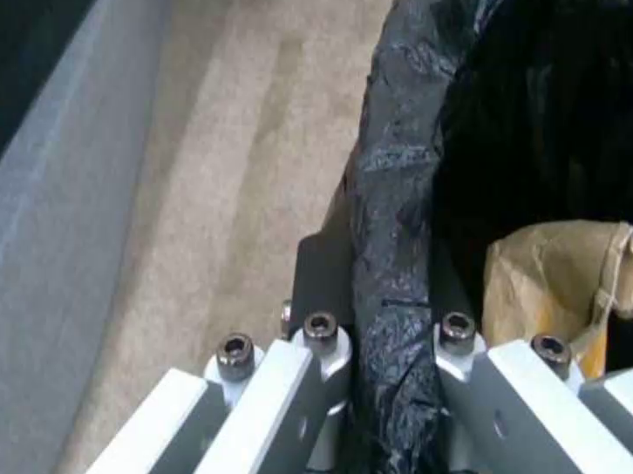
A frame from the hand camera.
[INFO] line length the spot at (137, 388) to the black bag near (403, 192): 18 inches
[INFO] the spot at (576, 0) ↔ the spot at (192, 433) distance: 6 inches
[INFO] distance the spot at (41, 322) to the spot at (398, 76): 18 inches
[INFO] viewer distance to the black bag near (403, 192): 4 inches
